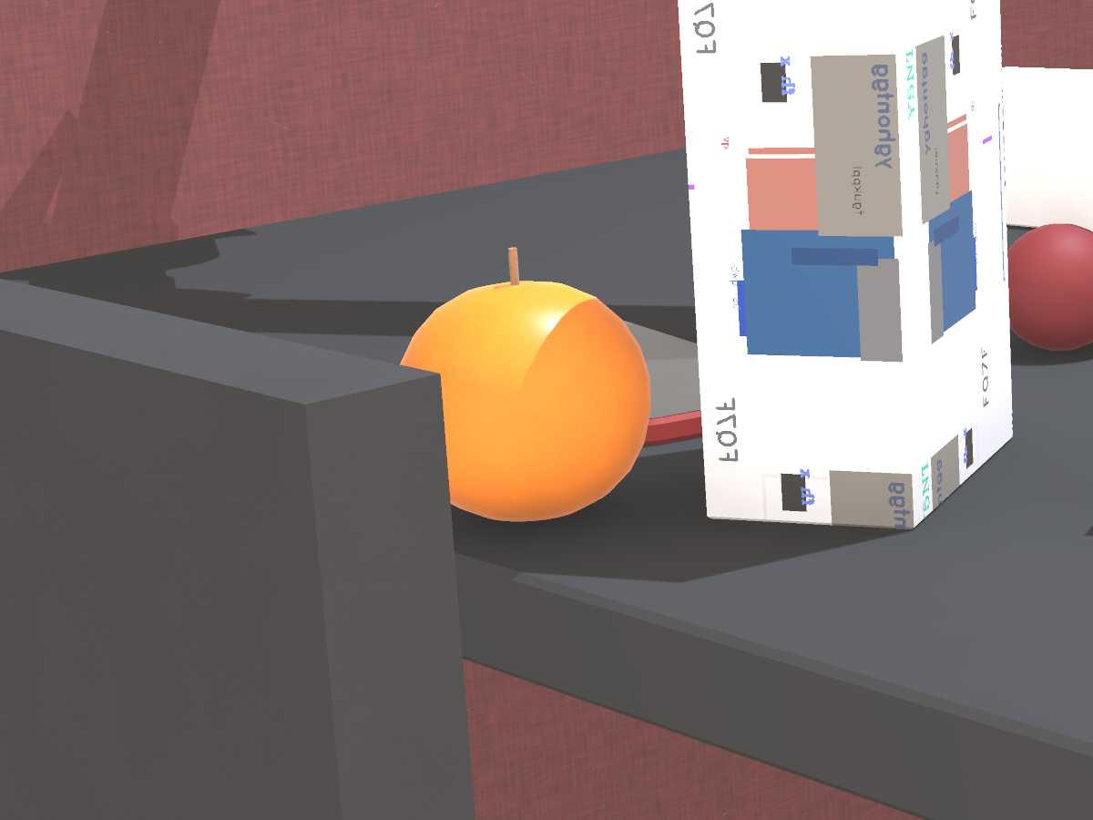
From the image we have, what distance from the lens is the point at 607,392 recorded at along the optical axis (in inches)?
28.91

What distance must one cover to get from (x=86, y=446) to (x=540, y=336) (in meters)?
0.365

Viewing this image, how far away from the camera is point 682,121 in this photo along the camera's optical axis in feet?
5.055

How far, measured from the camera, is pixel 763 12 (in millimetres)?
710

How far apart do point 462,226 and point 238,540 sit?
0.927 m

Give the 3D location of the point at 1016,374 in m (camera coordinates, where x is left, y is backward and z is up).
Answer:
(-0.153, -0.896, 0.011)

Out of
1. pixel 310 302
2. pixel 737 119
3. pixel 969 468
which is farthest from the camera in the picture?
pixel 310 302

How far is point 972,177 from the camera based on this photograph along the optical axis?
765mm

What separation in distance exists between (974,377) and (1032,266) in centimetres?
14.4

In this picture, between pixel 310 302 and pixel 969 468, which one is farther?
pixel 310 302

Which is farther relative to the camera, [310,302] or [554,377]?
[310,302]

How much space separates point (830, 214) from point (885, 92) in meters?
0.036

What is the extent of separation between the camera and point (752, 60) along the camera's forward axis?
2.344 feet

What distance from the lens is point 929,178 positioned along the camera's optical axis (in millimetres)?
728

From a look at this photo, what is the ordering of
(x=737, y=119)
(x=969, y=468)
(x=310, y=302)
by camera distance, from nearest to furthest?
(x=737, y=119)
(x=969, y=468)
(x=310, y=302)

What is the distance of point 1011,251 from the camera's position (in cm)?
91.8

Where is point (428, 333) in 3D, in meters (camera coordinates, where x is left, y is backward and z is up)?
(0.032, -0.746, 0.021)

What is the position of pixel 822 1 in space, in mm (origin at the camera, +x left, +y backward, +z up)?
(-71, -703, 105)

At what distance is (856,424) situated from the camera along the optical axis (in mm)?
726

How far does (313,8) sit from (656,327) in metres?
0.436

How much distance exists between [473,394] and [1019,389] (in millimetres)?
225

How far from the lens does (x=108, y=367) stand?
36.3cm

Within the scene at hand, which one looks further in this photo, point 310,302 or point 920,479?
point 310,302
